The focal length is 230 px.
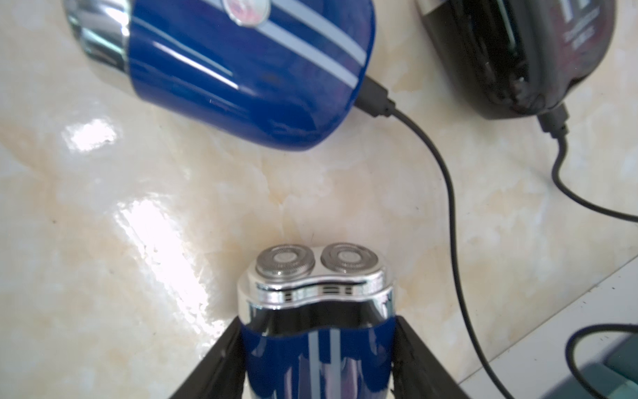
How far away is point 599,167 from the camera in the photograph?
13.2 centimetres

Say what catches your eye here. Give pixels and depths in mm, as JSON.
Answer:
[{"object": "black shaver", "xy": [525, 47], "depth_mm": 75}, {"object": "blue electric shaver", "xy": [317, 341], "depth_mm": 65}]

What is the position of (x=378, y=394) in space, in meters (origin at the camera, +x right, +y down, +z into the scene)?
(0.019, 0.058, 0.075)

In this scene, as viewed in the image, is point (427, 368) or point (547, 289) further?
point (547, 289)

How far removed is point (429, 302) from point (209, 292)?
10.8 cm

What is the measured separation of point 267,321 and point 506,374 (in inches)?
6.10

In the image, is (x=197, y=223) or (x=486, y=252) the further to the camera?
(x=486, y=252)

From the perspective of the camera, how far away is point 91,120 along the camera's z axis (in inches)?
3.02

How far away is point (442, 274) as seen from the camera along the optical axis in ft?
0.401

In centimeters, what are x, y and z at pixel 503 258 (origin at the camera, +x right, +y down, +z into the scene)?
(10.2, 3.0, 13.0)

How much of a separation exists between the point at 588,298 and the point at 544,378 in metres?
0.063

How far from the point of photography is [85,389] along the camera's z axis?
0.094m

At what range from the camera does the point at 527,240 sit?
13.1cm

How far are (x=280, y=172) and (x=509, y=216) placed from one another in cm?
12.2

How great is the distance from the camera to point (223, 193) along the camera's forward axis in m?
0.090

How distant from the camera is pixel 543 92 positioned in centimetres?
8.1

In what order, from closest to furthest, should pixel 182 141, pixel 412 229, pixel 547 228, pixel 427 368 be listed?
pixel 427 368
pixel 182 141
pixel 412 229
pixel 547 228

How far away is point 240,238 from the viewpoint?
95 millimetres
